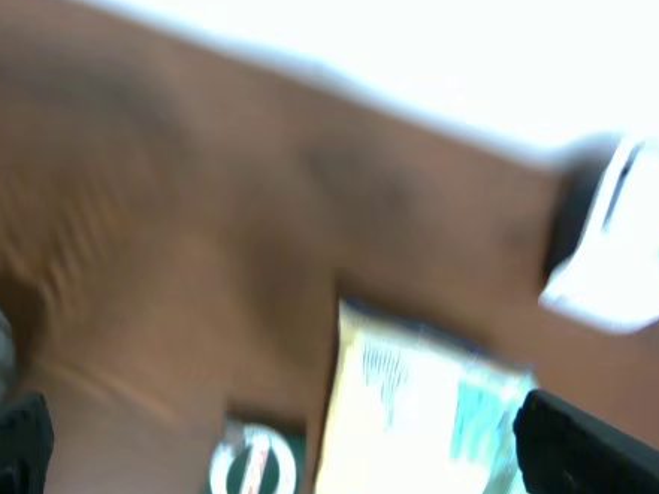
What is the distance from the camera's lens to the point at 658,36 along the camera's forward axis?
1.223 feet

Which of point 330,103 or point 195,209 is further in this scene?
point 330,103

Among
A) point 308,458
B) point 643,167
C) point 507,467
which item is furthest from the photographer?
point 643,167

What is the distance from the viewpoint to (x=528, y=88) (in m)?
0.44

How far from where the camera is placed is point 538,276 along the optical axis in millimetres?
477

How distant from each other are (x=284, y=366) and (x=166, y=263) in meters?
0.13

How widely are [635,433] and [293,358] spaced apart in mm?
296

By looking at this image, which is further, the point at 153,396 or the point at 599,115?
the point at 599,115

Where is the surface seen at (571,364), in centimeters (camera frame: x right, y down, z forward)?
(21.0, 10.3, 44.6)

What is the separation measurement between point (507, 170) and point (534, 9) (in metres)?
0.18

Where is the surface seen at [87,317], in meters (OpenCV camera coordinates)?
(-0.190, 0.055, 0.362)

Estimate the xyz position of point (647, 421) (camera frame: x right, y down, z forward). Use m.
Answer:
(0.269, 0.149, 0.440)

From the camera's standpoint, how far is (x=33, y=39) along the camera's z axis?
460 mm

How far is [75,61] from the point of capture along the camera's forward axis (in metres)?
0.46

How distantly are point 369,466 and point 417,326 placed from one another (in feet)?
0.40

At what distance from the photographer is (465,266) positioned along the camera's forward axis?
46.3cm

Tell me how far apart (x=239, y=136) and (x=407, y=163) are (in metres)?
0.17

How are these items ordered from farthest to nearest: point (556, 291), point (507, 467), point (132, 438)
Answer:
point (556, 291), point (507, 467), point (132, 438)

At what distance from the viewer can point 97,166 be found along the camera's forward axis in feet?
1.37

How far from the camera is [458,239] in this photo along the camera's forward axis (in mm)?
474

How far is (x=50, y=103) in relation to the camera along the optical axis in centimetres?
43.4

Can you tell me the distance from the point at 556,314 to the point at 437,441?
0.562ft
